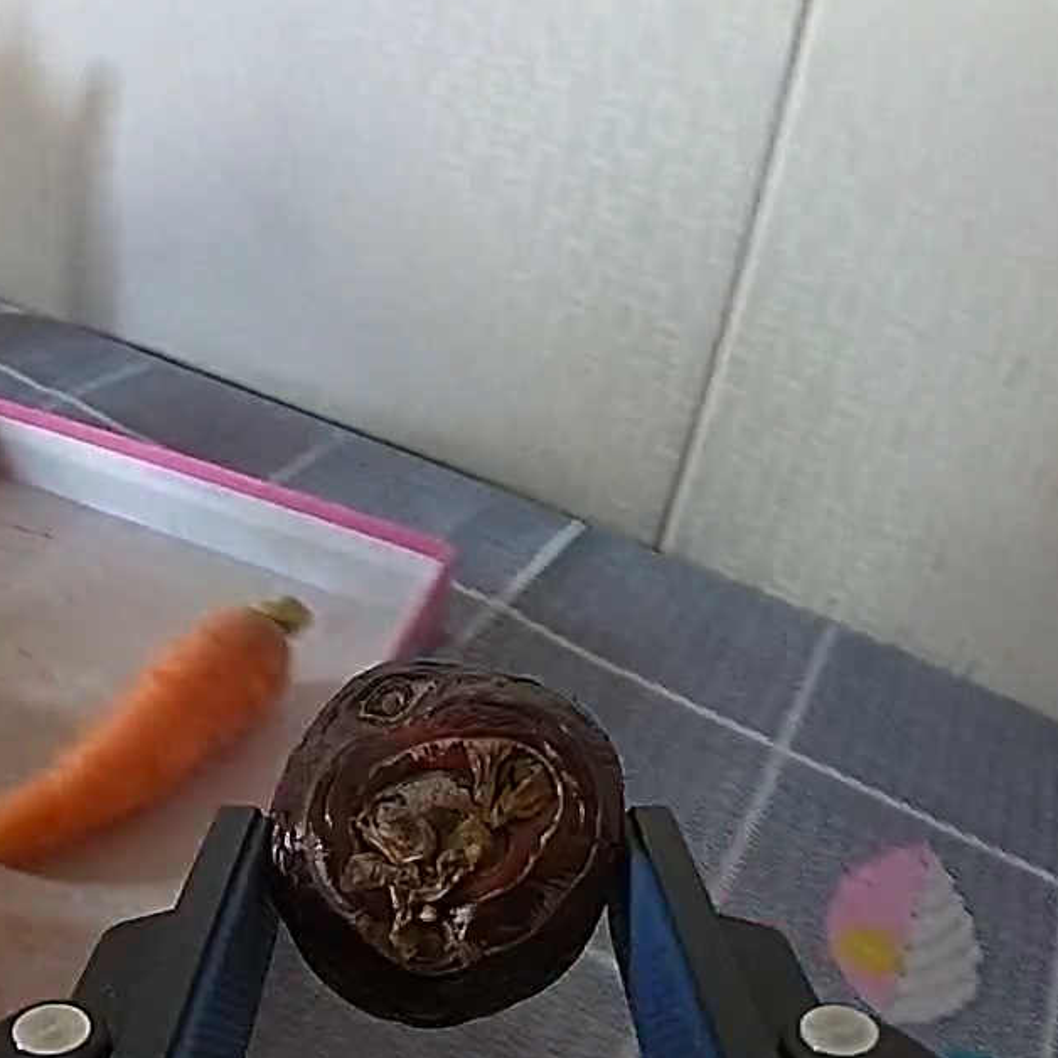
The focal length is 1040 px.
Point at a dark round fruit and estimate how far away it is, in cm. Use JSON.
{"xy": [448, 839], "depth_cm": 10.6}
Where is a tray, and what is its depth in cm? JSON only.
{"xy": [213, 486], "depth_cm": 33.0}
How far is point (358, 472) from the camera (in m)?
0.40
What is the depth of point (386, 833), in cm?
10.7
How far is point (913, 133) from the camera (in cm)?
29.1
